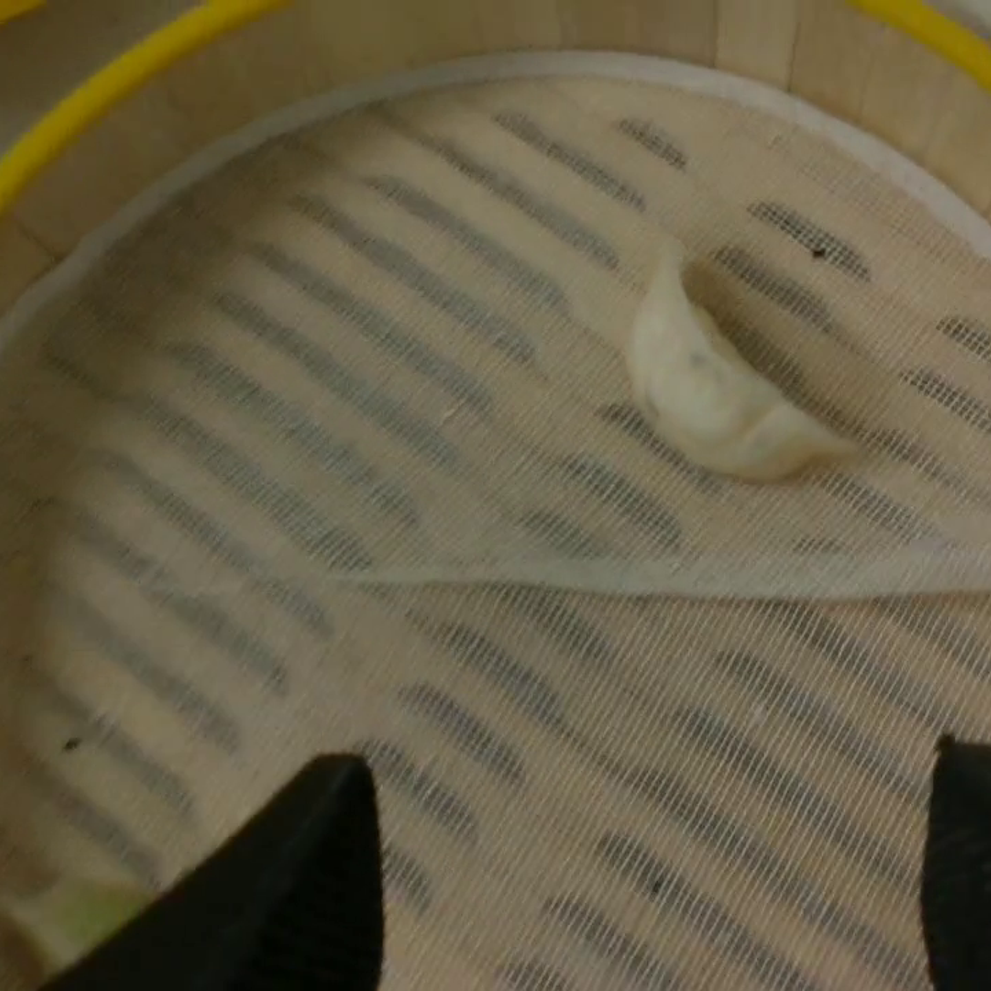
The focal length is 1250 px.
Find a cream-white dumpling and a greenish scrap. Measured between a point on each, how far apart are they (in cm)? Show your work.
Cream-white dumpling: at (720, 394), depth ≈ 27.5 cm
Greenish scrap: at (72, 917), depth ≈ 24.0 cm
Difference in the image plane ≈ 16.4 cm
Depth difference = 27.5 - 24.0 = 3.5 cm
Total distance = sqrt(difference in the image plane^2 + depth difference^2) = sqrt(16.4^2 + 3.5^2) = 16.8 cm
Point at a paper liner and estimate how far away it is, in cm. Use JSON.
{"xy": [525, 661], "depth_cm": 26.5}
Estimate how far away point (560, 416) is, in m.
0.277
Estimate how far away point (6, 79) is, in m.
0.335
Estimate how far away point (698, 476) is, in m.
0.272
